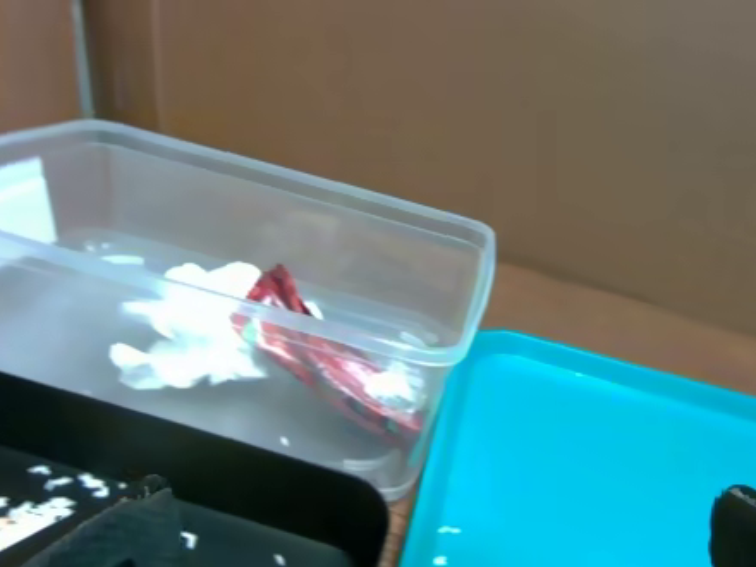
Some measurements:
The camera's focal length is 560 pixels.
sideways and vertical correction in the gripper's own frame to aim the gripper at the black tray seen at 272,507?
84 millimetres to the left, 130 millimetres down
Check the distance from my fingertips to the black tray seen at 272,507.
200 millimetres
